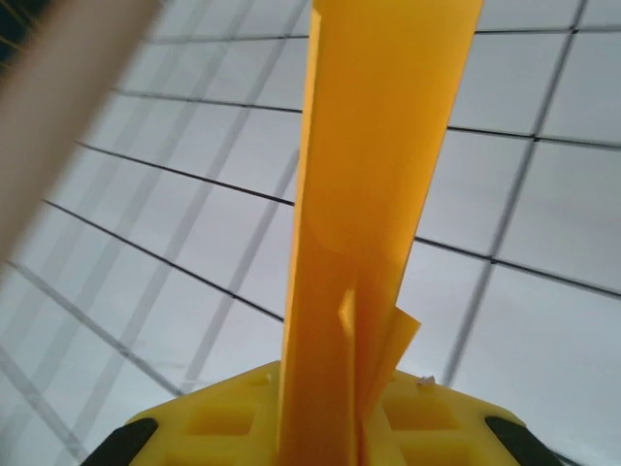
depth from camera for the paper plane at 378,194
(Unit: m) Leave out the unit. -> 0.06
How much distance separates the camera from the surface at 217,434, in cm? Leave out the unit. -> 6
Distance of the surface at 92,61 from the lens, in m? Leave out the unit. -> 0.61
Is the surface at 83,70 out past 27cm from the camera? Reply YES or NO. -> YES
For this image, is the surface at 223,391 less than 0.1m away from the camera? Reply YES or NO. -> YES
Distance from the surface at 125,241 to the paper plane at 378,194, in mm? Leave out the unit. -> 462
